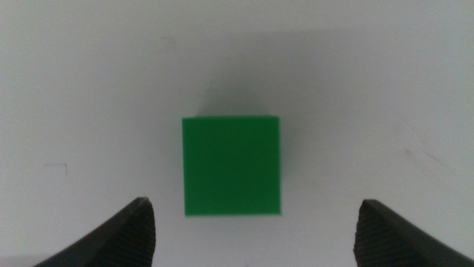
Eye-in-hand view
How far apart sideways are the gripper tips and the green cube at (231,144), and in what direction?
left 0.3 inches
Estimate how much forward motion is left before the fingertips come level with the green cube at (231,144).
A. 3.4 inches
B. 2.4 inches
B
